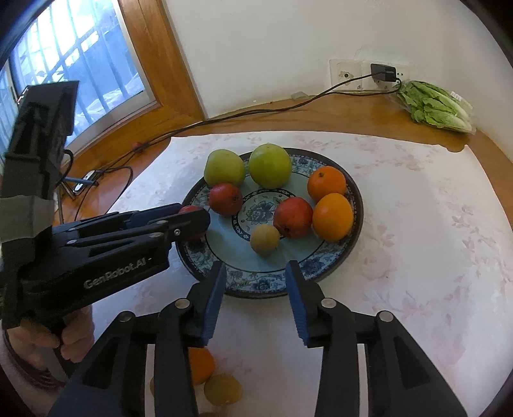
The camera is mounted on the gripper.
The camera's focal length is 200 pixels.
<question>Would the charger have to move rightward in the picture to reach its centre?
a) no b) yes</question>
<answer>a</answer>
<question>First claim: the charger is not nearer the camera than the red fruit near x=292, y=215. Second claim: the red fruit near x=292, y=215 is not nearer the camera than the charger. Which is mistaken, the first claim or the second claim?
a) the first claim b) the second claim</question>
<answer>b</answer>
<question>If a scanner read the photo column by column starting from the right, which would it reach first: the red fruit near x=292, y=215 or the charger?
a) the charger b) the red fruit</question>
<answer>a</answer>
<question>If you crop this photo a little at a time from the top edge, which of the charger or the red fruit near x=292, y=215 gets cut off first?
a) the red fruit b) the charger</question>
<answer>b</answer>
